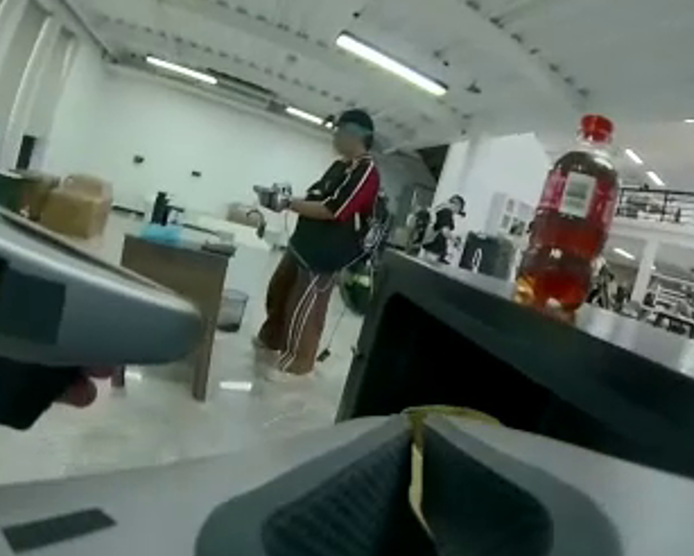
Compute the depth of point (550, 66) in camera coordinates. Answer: Approx. 2.25 m
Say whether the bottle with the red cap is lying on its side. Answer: No, it isn't.
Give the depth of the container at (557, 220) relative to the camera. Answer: Approx. 0.22 m
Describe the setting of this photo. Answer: It is a large indoor space with white walls, a shiny pale floor and long ceiling lights.
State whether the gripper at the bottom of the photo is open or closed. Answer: It looks closed or nearly closed.
